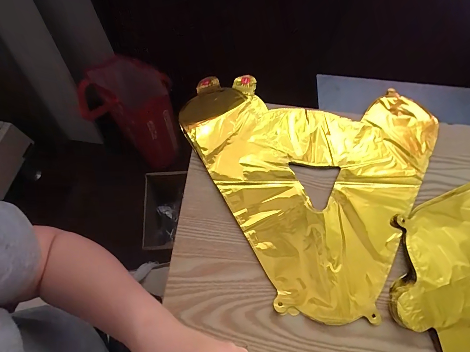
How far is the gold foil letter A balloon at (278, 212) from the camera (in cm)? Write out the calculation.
Edge pixels: (179, 123), (439, 123)
Actual size ≈ 36.2 cm
Apparent size = 439 - 179 = 260 px
Focal length ≈ 260 px
Depth = focal length × actual size / apparent size = 260 × 36.2 / 260 = 36.2 cm
